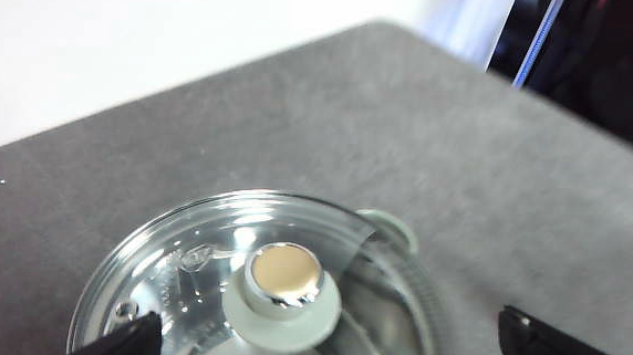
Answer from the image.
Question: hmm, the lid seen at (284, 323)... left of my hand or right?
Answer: left

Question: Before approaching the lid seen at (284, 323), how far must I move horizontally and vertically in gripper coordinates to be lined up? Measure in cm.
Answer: 2.7 left, then 8.5 down

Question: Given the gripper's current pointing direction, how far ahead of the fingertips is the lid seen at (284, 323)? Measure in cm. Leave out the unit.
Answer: 13.9

